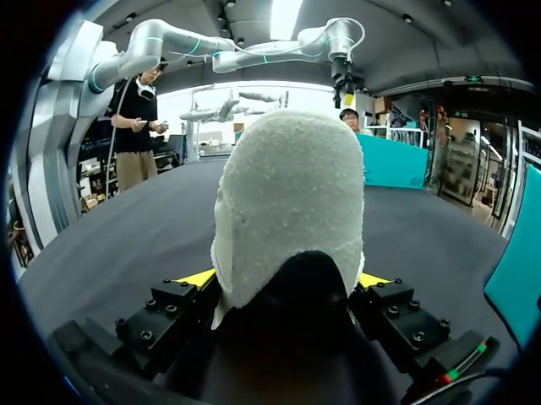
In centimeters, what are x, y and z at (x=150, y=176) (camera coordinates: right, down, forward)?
(-106.4, -24.6, 110.7)

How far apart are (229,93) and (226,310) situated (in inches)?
66.54

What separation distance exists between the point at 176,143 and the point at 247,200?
253.5 cm

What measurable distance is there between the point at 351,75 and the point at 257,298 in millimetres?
642

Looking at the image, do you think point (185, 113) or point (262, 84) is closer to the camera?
point (185, 113)

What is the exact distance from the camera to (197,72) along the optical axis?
11.428 ft

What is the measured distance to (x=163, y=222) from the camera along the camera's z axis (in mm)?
216

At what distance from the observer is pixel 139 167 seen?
98.2 cm

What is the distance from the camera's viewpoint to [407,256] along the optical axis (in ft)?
0.52

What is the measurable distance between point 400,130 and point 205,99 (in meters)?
3.56

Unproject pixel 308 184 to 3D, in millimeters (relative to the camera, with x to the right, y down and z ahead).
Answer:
(9, -8, 62)

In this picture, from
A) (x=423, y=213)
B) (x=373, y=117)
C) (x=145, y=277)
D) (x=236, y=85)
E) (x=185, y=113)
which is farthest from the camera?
(x=373, y=117)

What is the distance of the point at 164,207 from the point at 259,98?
5.256 feet

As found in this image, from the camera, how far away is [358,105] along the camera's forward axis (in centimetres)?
418.9

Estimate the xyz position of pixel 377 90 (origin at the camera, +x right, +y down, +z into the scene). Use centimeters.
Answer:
(263.9, -330.5, 369.5)

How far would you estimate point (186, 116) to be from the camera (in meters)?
1.57

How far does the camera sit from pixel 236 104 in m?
1.37

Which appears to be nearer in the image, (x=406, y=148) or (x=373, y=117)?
(x=406, y=148)

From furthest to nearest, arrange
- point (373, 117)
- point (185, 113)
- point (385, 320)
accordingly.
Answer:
point (373, 117) → point (185, 113) → point (385, 320)

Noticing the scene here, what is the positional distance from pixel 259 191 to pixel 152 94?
1.70 m

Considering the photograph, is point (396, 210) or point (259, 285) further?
point (396, 210)

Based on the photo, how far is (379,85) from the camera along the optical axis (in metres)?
3.38

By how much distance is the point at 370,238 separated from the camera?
0.20 meters
